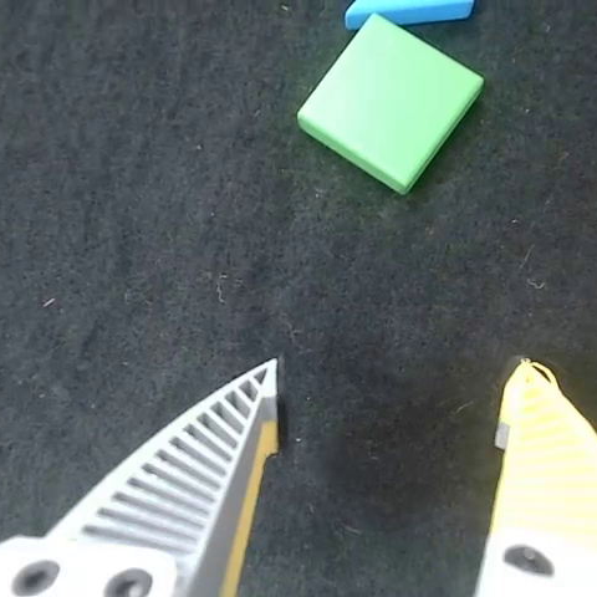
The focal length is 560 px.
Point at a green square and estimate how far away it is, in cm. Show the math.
Pixel: (392, 101)
Edges: (350, 161), (427, 45)
Apparent size = √((427 − 350)² + (161 − 45)²) = 139 px
Physical size ≈ 3.6 cm
Distance = focal length × physical size / apparent size = 560 × 3.6 / 139 = 14.5 cm
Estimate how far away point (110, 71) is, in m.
0.168
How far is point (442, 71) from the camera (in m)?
0.148
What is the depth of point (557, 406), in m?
0.108
